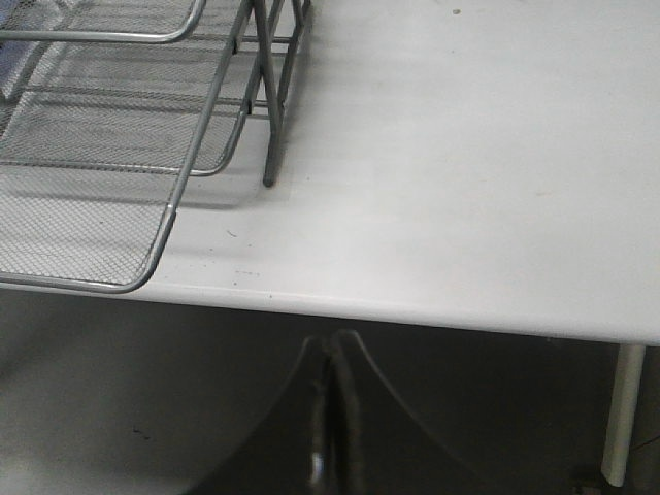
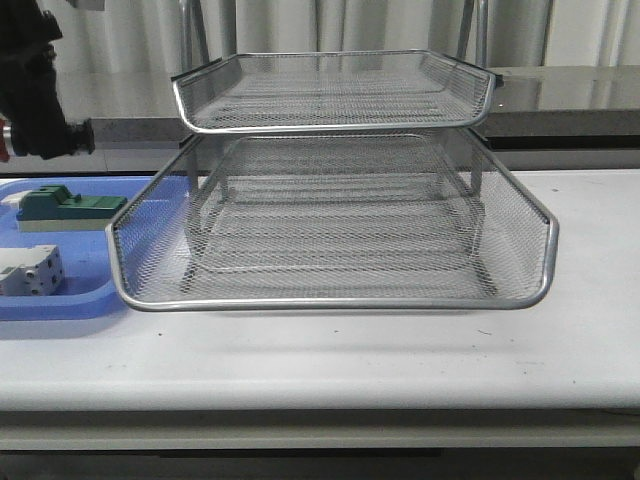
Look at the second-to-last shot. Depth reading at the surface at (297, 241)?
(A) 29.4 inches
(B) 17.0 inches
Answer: (B)
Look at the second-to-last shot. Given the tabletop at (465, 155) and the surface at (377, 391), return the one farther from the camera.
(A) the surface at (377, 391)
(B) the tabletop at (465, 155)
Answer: (B)
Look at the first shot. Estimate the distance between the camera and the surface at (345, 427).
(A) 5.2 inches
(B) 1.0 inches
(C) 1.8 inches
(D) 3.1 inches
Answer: (D)
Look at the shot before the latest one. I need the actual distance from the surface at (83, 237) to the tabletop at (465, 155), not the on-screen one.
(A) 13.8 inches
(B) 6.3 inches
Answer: (A)
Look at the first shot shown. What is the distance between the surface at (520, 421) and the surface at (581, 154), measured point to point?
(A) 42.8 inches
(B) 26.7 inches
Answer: (B)
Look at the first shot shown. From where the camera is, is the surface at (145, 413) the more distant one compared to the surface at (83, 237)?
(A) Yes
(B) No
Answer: (A)
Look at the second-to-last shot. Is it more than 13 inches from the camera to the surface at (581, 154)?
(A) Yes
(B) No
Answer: (A)
